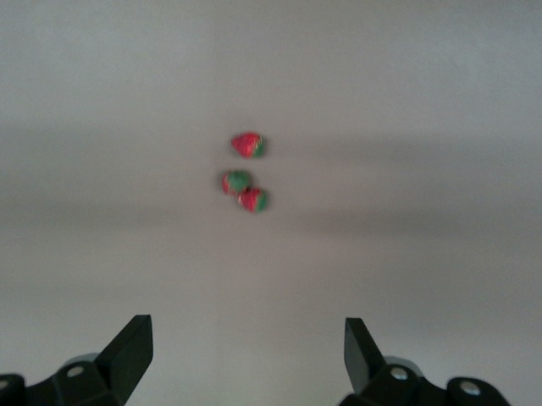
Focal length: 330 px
Check whether the distance from the camera to the spot at <91, 253> exceeds 200 millimetres. Reply YES or NO.
Answer: YES
What's the range from the camera to the spot at <134, 337>? (Unit: millimeters)
Answer: About 130 millimetres from the camera.
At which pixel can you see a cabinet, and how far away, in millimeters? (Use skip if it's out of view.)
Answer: skip
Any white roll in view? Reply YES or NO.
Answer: NO
How far apart are the strawberries at <236, 181> and the spot at <228, 63> in real space, point to point? (Unit: millimeters)
(Use skip if it's out of view.)
Answer: Estimated: 136 millimetres.
